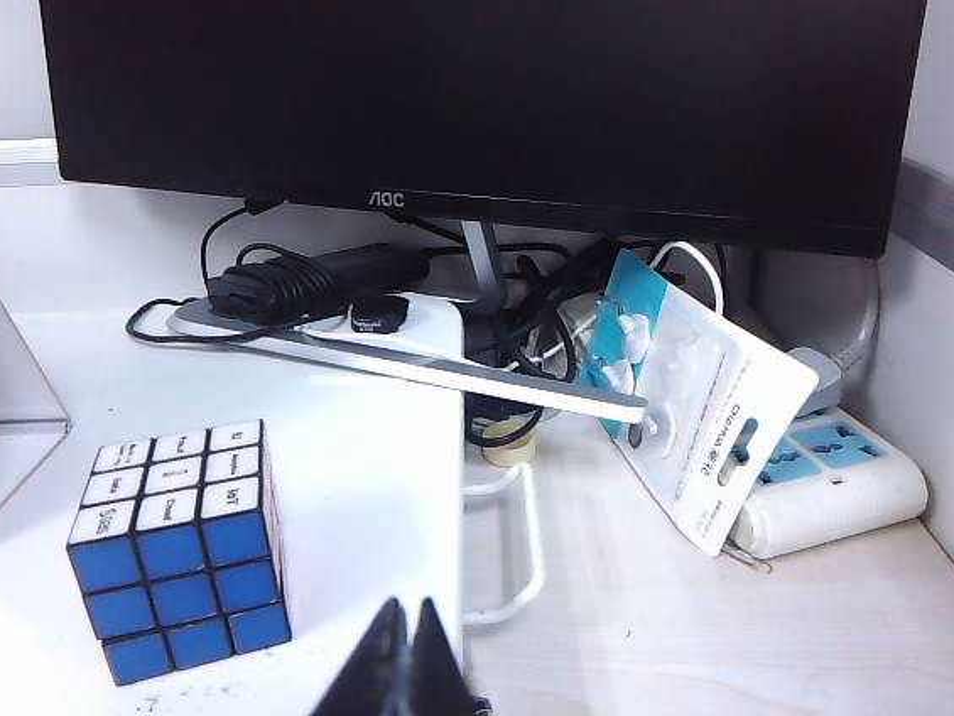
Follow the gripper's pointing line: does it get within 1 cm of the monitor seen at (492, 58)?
nope
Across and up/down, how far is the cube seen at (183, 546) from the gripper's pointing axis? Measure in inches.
3.4 left, 4.2 down
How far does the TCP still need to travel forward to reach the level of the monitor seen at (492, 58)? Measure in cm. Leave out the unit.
36.5
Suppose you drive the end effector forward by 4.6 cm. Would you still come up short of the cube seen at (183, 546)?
yep
